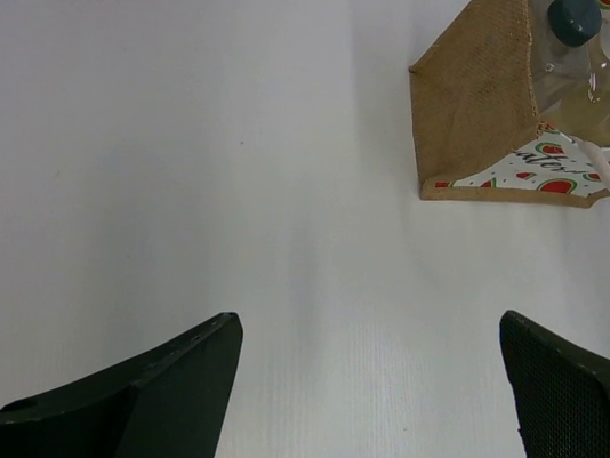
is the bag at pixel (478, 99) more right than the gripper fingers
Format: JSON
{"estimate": true}

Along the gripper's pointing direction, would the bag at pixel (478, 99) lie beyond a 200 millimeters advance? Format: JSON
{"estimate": true}

